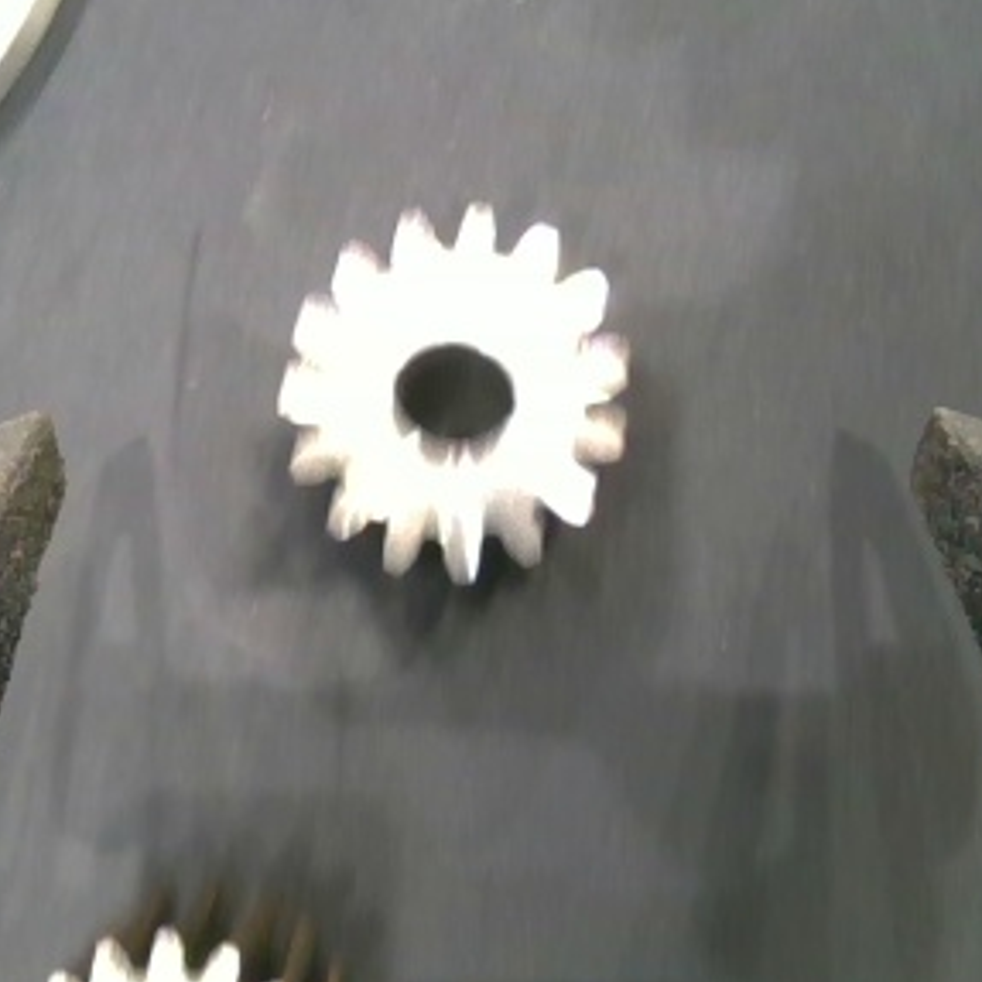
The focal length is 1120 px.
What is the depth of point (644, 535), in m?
0.157
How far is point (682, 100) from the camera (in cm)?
15.3
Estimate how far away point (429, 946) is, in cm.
16.3
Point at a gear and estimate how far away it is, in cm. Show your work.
Pixel: (456, 456)
Edges: (300, 355), (625, 436)
Apparent size = √((625 − 300)² + (436 − 355)²) = 335 px
Physical size ≈ 4.1 cm
Distance = focal length × physical size / apparent size = 1120 × 4.1 / 335 = 13.7 cm
